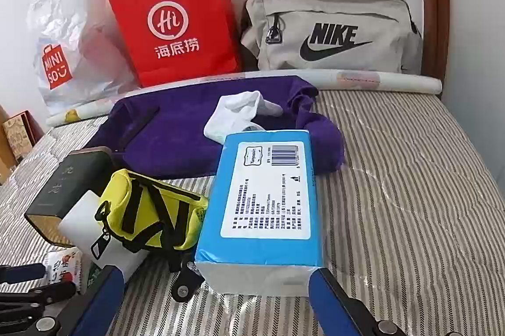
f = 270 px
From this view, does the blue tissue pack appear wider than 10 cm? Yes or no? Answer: No
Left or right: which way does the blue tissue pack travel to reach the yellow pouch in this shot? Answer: Left
